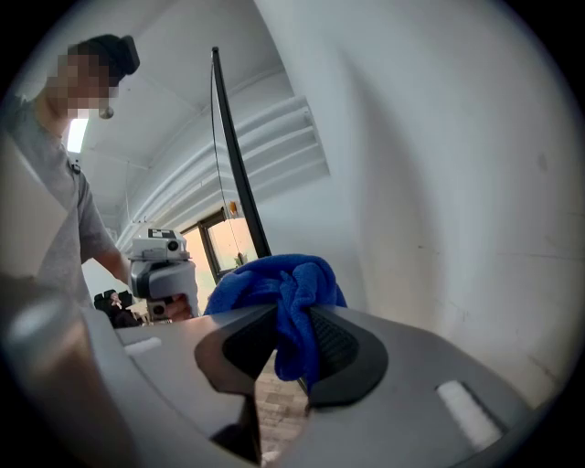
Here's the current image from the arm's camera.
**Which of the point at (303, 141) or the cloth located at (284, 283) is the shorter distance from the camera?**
cloth located at (284, 283)

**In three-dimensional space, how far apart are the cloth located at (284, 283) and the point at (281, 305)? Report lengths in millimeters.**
17

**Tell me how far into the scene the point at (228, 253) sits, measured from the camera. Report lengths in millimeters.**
1956

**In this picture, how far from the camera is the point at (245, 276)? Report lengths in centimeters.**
11.0

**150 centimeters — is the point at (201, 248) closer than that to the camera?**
Nope

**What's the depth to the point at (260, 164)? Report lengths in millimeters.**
1387

